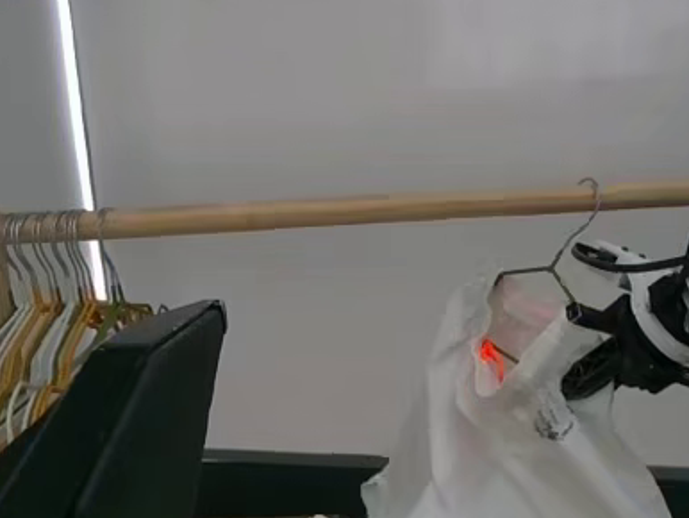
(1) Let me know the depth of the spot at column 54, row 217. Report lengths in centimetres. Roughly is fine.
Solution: 68
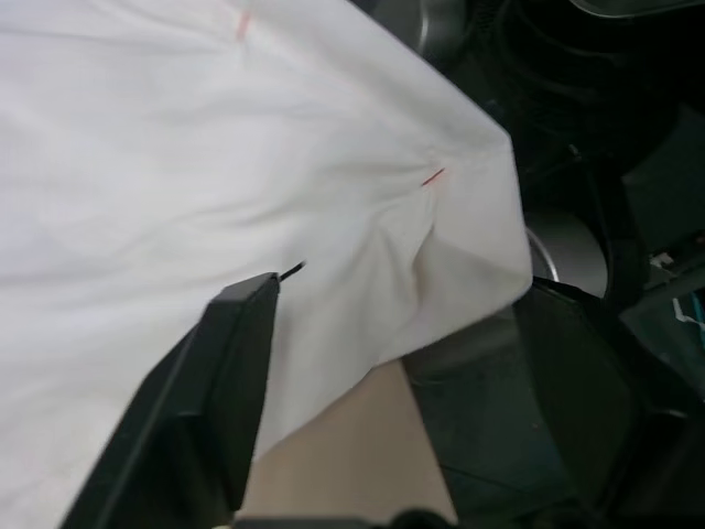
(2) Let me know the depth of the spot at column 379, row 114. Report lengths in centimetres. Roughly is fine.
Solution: 14
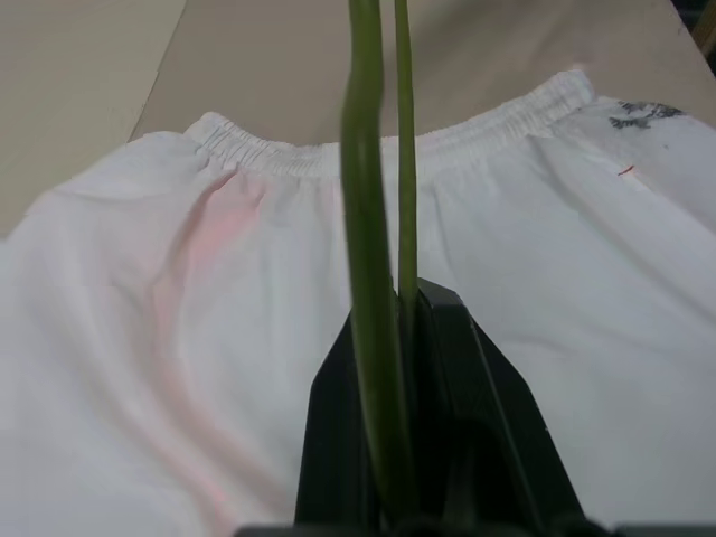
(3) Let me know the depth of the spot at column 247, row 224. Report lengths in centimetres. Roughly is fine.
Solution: 24
